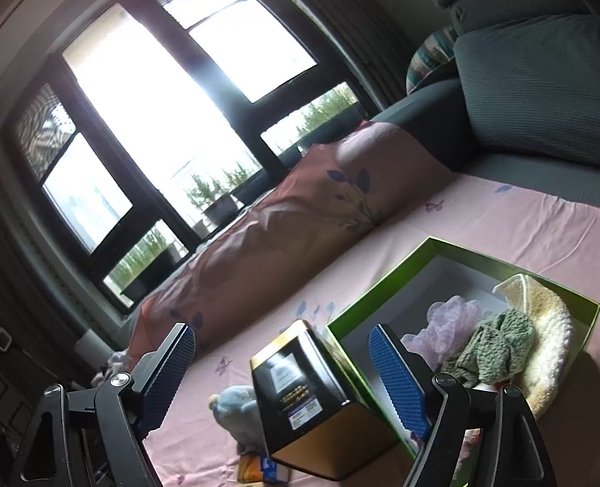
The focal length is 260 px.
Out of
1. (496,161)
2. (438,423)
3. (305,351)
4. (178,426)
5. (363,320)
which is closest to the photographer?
(438,423)

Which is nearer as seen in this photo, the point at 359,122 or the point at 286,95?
the point at 286,95

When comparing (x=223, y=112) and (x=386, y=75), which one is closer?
(x=386, y=75)

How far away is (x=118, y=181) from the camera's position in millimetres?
1074

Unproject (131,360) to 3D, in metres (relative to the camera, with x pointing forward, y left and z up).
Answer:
(0.624, 0.515, -0.356)

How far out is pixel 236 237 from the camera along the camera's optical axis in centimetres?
67.3

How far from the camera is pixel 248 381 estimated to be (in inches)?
17.06

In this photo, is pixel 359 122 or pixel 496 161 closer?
pixel 496 161

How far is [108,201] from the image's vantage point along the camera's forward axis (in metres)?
1.12

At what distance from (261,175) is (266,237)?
28.99 inches

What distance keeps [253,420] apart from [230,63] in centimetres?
139.8

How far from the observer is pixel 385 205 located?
1.982ft

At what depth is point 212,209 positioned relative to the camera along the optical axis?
1.34 m

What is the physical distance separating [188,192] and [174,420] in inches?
43.28

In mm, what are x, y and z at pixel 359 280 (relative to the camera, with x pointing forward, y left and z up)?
(480, -111, -69)

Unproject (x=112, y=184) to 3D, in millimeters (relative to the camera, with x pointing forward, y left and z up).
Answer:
(1096, 971, 327)

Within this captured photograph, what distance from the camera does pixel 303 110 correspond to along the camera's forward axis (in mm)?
1237

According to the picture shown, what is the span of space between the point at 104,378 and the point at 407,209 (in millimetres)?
1043

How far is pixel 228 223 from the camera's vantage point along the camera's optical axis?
4.423 feet

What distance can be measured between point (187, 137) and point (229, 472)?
1332mm

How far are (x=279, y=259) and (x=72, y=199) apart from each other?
1.32m

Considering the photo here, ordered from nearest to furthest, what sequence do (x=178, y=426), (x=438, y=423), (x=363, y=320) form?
(x=438, y=423), (x=363, y=320), (x=178, y=426)

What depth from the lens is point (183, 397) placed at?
49.7 centimetres
